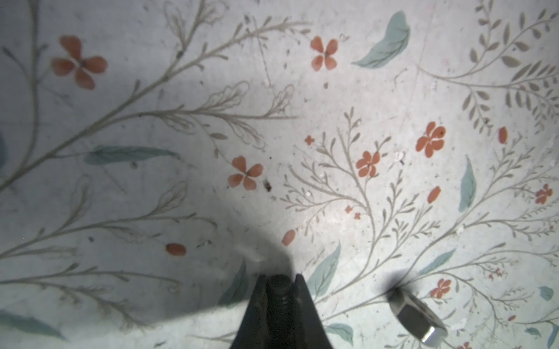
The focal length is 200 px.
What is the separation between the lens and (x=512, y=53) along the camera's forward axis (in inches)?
3.79

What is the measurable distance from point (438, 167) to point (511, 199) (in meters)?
0.07

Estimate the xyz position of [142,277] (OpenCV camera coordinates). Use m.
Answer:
(-0.058, 0.041, 0.083)

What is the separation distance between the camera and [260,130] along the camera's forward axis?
7.9 cm

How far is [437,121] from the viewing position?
9.6cm

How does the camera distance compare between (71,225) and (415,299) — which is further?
(415,299)

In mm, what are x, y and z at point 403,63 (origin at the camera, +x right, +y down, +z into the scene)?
(54, -45, 85)

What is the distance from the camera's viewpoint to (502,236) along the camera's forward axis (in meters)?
0.13

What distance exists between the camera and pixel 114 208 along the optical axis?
2.93 inches

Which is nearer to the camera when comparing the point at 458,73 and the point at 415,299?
the point at 458,73

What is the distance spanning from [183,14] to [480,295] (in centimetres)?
23.1

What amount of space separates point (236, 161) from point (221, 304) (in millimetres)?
66

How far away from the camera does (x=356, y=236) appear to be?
0.337 feet

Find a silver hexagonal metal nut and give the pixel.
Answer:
(418,317)

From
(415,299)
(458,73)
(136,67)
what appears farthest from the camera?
(415,299)

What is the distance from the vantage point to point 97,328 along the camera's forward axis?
84 mm

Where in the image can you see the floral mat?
(181, 151)

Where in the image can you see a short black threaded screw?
(279, 291)

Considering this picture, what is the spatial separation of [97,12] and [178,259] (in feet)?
0.28

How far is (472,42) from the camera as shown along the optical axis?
0.296ft
